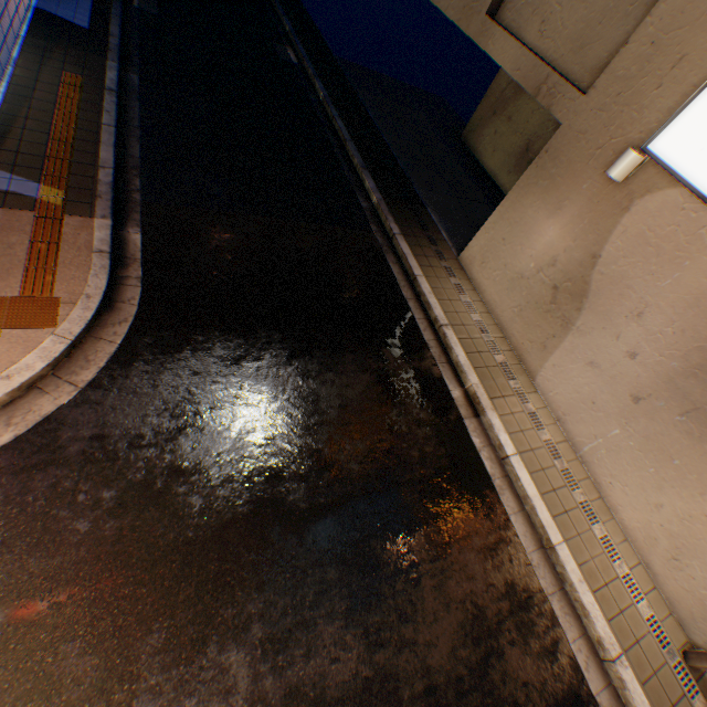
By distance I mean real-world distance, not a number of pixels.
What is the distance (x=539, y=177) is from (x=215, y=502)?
7941 millimetres

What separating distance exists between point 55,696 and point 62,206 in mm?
5940

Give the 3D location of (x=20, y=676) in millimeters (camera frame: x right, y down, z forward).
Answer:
(-2720, 2639, 2887)

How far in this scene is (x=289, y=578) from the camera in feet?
13.0

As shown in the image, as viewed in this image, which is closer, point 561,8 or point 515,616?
point 515,616

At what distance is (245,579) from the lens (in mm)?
3809

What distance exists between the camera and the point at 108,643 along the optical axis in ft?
10.4

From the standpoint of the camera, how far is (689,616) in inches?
205

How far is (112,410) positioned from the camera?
13.9 ft

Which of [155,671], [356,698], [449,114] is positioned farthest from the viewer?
[449,114]

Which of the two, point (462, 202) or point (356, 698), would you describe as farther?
point (462, 202)

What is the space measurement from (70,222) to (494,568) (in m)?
7.91

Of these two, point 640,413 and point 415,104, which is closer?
point 640,413

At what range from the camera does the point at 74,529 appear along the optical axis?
3.51 meters

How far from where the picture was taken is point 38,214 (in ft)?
16.7

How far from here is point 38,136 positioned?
5965mm

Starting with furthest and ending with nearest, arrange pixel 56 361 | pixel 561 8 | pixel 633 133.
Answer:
pixel 561 8 → pixel 633 133 → pixel 56 361

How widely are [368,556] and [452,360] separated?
154 inches

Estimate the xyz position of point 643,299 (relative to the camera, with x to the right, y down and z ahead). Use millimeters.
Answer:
(4557, -842, 5555)

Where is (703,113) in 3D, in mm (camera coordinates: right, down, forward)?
(4636, -3186, 4688)

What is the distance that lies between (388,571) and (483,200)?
1149cm

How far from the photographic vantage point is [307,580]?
4016mm

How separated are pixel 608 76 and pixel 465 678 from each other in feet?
29.5
